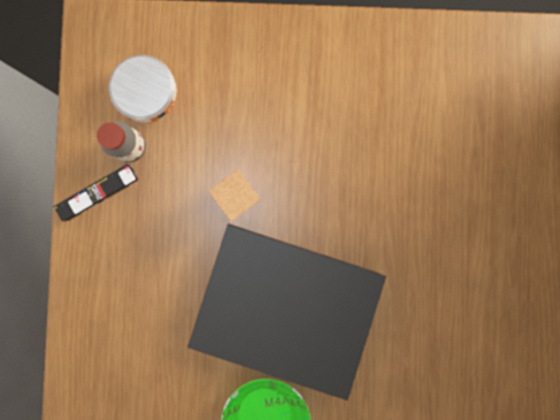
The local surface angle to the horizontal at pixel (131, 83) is 0°.
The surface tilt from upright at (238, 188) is 90°.
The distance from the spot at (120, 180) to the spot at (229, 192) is 16.1 cm.
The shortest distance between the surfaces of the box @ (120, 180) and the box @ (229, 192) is 10.0 cm.
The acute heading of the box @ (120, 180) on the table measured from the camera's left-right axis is 30°.
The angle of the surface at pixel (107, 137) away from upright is 90°.
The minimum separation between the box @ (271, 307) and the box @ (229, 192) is 0.7 cm.
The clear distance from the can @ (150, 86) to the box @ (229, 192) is 12.1 cm.
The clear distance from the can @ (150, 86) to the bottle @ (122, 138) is 1.2 cm.
